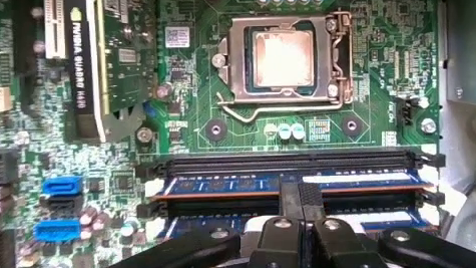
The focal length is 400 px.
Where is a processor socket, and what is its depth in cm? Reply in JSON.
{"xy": [273, 60], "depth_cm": 21.4}
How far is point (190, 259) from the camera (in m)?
0.10
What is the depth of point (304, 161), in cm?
21.5
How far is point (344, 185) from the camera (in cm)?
19.8
